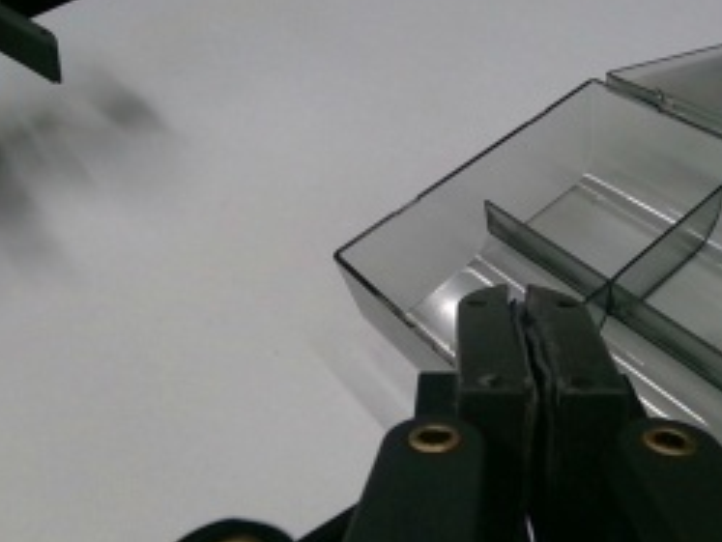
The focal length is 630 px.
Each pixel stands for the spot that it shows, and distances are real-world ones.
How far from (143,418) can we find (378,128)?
174mm

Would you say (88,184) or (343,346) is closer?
(343,346)

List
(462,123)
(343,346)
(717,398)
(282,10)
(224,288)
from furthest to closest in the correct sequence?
1. (282,10)
2. (462,123)
3. (224,288)
4. (343,346)
5. (717,398)

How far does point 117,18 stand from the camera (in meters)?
0.525

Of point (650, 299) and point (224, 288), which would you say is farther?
point (224, 288)

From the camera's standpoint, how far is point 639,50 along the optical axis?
30.5 centimetres

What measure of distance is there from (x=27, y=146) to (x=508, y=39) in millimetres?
296

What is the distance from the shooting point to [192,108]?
39.3cm

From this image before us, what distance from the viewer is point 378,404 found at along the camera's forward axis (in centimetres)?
21.5

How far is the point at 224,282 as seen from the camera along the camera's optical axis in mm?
281

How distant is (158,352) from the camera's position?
0.265m

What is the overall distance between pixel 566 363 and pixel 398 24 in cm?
35.9

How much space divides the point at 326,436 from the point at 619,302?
10.6cm

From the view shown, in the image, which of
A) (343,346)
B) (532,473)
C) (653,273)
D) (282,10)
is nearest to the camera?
(532,473)

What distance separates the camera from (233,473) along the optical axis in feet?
0.708

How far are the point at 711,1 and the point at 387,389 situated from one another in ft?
0.906

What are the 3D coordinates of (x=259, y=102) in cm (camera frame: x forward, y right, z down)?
(37.5, -5.6, -9.6)

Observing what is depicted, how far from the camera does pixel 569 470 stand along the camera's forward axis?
0.068m

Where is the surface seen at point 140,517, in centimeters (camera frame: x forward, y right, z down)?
(21.6, -7.1, 8.1)

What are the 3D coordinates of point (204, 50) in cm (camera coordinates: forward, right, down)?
(44.3, -10.2, -14.7)

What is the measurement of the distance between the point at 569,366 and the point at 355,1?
16.15 inches

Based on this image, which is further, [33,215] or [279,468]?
[33,215]

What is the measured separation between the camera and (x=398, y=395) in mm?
214
